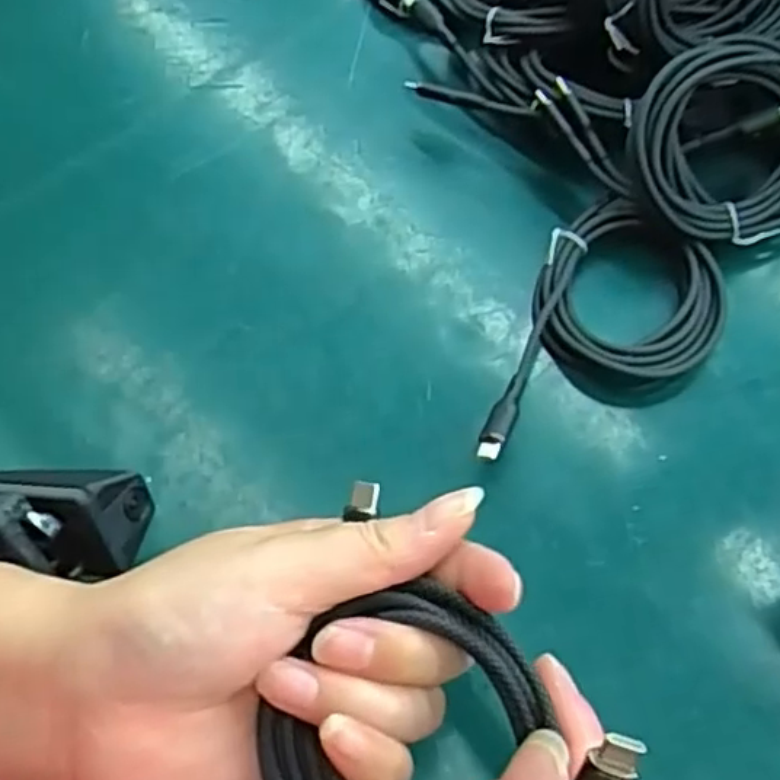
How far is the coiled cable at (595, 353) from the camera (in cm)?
35.5
